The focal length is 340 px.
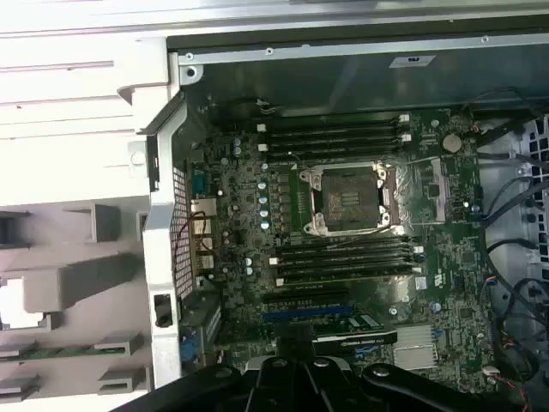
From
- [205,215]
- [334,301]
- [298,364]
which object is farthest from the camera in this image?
[334,301]

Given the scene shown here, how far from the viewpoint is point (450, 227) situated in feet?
1.191

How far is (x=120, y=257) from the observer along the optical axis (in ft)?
1.148

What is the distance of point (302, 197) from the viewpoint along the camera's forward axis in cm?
36.0

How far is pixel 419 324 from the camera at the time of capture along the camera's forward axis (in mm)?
355

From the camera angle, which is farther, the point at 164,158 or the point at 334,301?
the point at 334,301

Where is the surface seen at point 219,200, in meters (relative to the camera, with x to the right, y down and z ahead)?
(-0.058, -0.010, 0.358)

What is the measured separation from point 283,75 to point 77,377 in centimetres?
36.9

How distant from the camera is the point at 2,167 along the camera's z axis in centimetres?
37.1

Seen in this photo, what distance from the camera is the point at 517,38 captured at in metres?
0.217

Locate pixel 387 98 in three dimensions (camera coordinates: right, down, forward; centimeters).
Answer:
(11.0, -10.9, 33.0)

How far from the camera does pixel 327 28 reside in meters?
0.213

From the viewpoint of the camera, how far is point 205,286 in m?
0.338

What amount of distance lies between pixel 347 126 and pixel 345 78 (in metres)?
0.099

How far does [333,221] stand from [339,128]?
10.0 cm

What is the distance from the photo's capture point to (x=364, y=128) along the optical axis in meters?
0.363

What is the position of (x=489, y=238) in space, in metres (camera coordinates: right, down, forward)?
(0.240, 0.031, 0.375)

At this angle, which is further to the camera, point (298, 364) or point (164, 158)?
point (164, 158)

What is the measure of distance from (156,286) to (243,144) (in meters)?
0.198

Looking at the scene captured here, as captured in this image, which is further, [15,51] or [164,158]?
[15,51]

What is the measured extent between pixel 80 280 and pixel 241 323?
0.163 meters

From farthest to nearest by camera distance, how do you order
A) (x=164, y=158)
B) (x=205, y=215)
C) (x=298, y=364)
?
(x=205, y=215)
(x=164, y=158)
(x=298, y=364)

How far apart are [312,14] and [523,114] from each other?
0.866 feet
